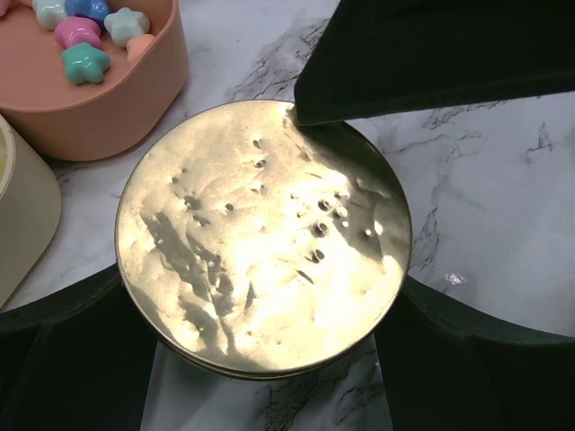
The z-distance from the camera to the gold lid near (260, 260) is 9.2cm.
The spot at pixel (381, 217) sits 10.0cm from the camera.
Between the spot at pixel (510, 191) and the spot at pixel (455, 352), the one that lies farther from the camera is the spot at pixel (510, 191).
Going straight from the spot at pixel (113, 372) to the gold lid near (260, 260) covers 4.5cm.
